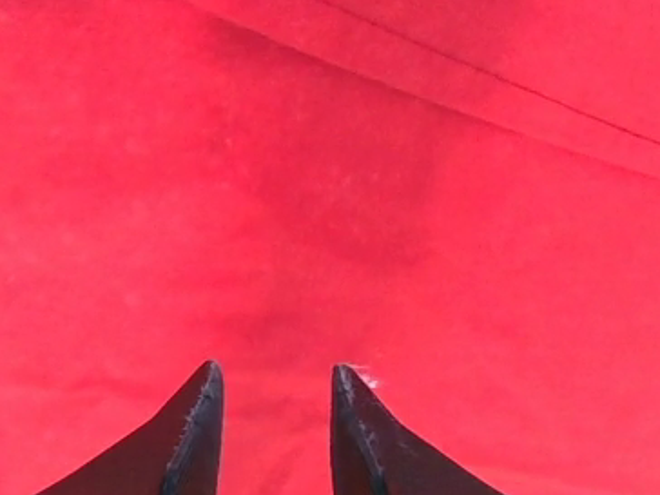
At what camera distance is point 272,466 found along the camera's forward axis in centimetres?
29.5

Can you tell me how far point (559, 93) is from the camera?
0.253 m

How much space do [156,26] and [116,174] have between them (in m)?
0.051

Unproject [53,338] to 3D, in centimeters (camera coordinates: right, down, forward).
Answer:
(-10.3, 3.4, 25.6)

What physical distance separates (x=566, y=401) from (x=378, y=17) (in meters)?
0.182

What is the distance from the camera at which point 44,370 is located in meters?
0.260

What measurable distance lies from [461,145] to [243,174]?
0.254 feet

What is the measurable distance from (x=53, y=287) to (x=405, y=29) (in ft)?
0.495

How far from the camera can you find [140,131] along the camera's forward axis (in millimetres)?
234

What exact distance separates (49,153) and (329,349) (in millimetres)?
126

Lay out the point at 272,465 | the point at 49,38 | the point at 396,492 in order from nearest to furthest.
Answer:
the point at 396,492, the point at 49,38, the point at 272,465

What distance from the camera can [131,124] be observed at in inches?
9.16

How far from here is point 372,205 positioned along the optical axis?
0.851 feet

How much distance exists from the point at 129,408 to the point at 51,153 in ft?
0.343

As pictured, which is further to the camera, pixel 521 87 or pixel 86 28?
pixel 521 87

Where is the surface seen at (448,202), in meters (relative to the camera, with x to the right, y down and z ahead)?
(0.043, -0.016, 0.263)

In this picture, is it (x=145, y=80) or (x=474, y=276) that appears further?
(x=474, y=276)

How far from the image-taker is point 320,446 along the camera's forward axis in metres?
0.296

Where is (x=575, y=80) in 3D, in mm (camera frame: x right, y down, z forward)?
(84, -57, 252)

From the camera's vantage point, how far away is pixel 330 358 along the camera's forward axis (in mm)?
280

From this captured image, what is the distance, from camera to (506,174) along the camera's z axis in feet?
0.859

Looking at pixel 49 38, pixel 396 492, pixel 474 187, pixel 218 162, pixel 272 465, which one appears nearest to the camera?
pixel 396 492

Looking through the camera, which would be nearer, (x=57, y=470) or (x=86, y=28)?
(x=86, y=28)
